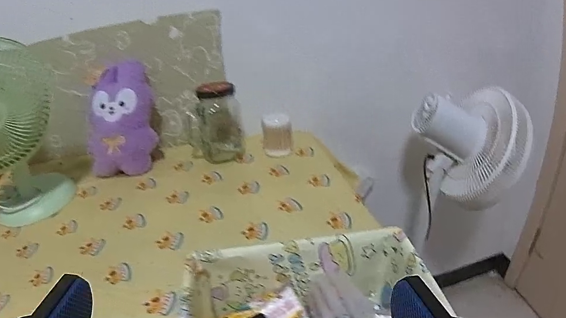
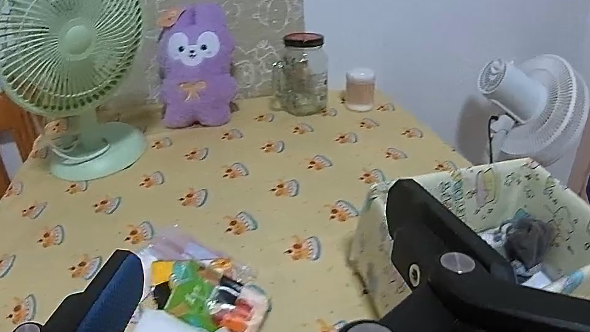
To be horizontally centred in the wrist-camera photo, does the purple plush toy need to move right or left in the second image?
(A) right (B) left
A
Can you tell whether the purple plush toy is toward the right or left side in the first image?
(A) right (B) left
B
